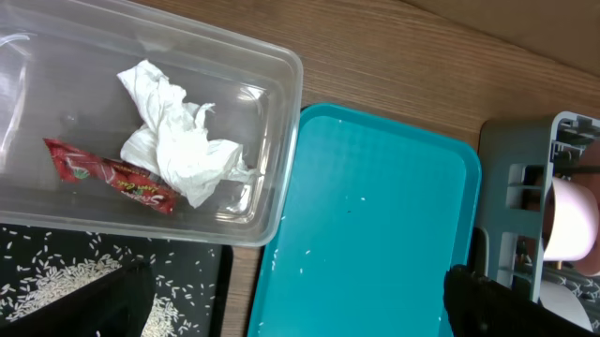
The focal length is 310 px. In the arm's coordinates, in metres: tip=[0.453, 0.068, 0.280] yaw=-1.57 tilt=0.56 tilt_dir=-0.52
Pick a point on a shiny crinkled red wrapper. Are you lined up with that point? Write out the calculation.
Shiny crinkled red wrapper: at (103, 173)
Where the gripper would land: (230, 202)
Offset right in the picture ≈ -0.126 m
Offset up in the picture ≈ 0.033 m
Picture right, in the arm's axes = (cos(yaw), sin(yaw)) = (cos(-1.57), sin(-1.57)) = (0.001, -1.000)
Picture up, in the arm's axes = (-sin(yaw), cos(yaw)) = (1.000, 0.001)
Move = offset right × picture right + offset up × picture up = -0.126 × (0.001, -1.000) + 0.033 × (1.000, 0.001) = (0.033, 0.126) m
New position = tip + move = (0.453, 0.068) + (0.033, 0.126) = (0.486, 0.194) m
Length of the move = √(0.033² + 0.126²) = 0.130 m
Lined up (within 0.02 m)? 0.130 ≥ 0.02, so no
